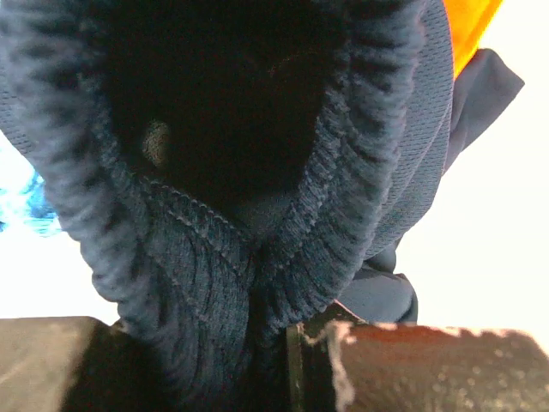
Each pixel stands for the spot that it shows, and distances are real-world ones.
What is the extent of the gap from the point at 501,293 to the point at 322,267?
29.7cm

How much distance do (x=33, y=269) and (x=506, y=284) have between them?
425 millimetres

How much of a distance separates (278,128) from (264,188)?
17mm

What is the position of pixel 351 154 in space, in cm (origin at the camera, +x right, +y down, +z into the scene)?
(1.5, -1.0, 7.2)

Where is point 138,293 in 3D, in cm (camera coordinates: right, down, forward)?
(-2.3, 1.5, 6.3)

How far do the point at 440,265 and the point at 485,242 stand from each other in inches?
1.66

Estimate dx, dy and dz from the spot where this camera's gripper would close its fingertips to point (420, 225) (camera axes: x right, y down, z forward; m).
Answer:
(0.132, -0.002, 0.171)

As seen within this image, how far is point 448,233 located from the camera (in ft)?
1.039

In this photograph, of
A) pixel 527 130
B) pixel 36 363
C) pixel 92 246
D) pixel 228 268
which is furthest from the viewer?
pixel 527 130

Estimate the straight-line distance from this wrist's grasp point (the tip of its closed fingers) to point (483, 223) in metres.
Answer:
0.247

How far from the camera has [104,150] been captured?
0.063 meters

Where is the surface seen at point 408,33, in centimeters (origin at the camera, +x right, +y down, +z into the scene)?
(2.2, -2.8, 6.1)

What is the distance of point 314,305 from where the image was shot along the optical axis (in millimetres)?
75

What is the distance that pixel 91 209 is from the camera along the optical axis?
6.0 cm

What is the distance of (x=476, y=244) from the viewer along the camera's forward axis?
0.313 metres

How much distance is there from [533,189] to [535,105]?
0.246 ft

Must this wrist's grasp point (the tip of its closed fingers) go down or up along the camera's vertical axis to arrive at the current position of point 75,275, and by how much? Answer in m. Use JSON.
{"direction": "down", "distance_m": 0.047}

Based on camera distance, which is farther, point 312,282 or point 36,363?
point 312,282

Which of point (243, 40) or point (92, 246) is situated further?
point (243, 40)

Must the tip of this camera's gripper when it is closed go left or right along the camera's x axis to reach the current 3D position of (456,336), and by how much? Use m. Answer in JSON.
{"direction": "right", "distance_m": 0.022}

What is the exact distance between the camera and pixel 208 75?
97mm

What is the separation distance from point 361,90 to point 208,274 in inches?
1.82

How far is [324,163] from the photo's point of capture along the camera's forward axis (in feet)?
0.250

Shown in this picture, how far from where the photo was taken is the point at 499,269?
309 mm

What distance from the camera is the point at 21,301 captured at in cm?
34.7

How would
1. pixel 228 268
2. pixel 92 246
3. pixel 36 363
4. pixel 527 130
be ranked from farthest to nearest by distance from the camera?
pixel 527 130
pixel 228 268
pixel 92 246
pixel 36 363
